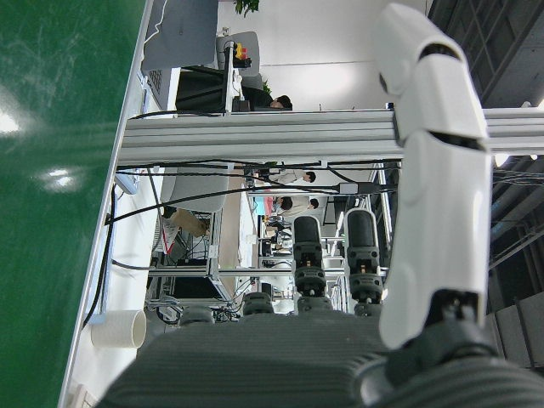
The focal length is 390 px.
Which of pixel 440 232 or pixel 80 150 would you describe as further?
pixel 80 150

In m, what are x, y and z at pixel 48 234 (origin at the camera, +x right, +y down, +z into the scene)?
(-0.151, 0.018, 0.264)

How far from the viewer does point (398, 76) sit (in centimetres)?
9.5

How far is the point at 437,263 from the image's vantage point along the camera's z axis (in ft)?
0.242

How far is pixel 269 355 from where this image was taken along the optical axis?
89 millimetres

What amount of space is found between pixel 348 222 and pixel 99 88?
24.5 centimetres

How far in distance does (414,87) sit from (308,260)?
167mm

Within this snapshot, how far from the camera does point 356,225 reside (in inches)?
9.63

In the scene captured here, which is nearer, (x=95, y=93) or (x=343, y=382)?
(x=343, y=382)

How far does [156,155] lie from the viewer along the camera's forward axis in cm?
54.2

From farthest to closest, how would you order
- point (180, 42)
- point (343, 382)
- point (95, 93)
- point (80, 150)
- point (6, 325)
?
point (180, 42)
point (95, 93)
point (80, 150)
point (6, 325)
point (343, 382)

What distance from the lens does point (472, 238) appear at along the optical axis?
0.074 meters

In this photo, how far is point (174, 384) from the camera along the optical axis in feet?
0.258

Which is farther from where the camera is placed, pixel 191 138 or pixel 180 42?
pixel 180 42

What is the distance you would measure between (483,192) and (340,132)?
1.530 feet

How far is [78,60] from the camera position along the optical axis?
0.997 feet

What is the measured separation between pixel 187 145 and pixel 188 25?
0.823 meters

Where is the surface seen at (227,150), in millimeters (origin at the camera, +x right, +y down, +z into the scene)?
(-62, -76, 534)

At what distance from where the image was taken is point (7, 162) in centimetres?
22.3

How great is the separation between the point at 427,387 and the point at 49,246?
0.269 metres

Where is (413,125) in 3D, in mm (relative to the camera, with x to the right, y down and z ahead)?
(30, -18, 86)

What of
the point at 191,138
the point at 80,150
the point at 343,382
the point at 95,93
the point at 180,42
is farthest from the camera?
the point at 180,42

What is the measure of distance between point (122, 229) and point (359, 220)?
35.50 inches
